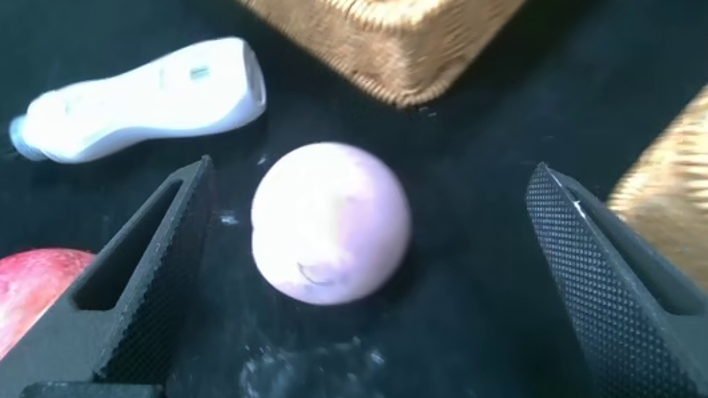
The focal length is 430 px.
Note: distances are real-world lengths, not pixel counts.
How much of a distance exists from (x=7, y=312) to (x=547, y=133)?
0.785ft

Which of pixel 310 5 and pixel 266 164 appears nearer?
pixel 310 5

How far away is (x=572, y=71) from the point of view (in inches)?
8.39

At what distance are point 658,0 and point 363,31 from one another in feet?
0.507

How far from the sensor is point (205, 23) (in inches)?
10.47

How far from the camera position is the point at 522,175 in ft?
0.667

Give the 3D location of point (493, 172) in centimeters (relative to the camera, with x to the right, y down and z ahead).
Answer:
(6.5, -1.3, 20.6)

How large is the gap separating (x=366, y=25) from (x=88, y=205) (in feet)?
0.618

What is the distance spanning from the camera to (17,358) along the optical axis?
2.70 inches

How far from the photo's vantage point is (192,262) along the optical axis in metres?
0.105

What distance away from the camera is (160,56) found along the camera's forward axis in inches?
10.44

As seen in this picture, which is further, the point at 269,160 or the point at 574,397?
the point at 269,160

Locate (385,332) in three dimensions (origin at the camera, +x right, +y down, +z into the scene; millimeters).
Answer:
(14, 59, 194)

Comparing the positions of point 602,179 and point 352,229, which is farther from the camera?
point 602,179

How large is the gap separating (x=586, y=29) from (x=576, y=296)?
17.0cm

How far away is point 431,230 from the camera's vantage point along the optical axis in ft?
0.668

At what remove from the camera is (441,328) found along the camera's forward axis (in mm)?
190

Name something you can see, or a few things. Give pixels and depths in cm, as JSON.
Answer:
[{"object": "bun", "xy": [330, 224], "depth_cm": 15.5}]
